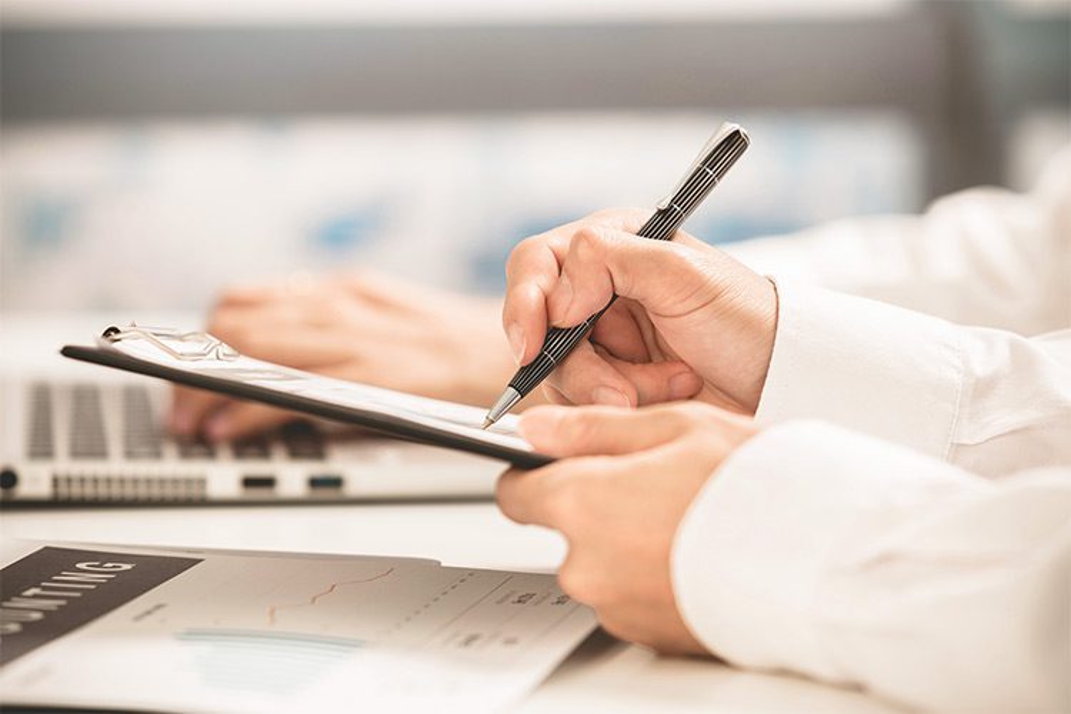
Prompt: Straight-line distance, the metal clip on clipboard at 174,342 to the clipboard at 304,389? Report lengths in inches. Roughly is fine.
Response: Looks like 2 inches.

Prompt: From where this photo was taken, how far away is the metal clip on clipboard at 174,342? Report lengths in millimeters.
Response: 769 millimeters or so.

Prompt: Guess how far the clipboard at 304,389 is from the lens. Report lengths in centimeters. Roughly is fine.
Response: 76 centimeters or so.

